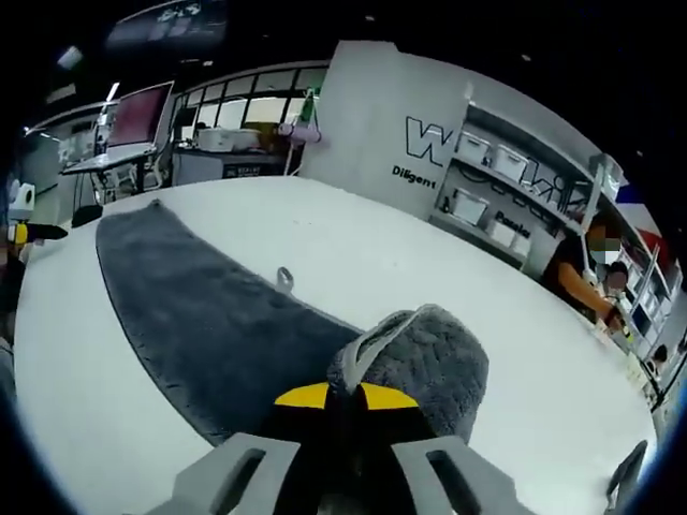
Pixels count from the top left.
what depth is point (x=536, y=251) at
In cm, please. 102.0 cm.
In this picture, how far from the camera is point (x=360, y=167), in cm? 246.6 cm.
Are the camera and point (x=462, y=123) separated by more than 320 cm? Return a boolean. False
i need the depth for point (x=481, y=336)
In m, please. 0.291 m.
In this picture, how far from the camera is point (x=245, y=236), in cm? 36.2 cm.
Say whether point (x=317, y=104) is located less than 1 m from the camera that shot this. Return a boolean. False
